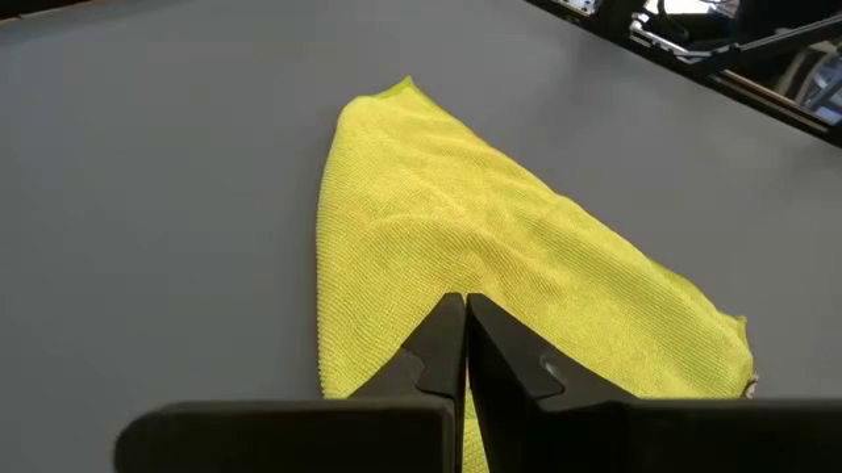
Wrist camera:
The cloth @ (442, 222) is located twelve centimetres from the end effector's fingertips.
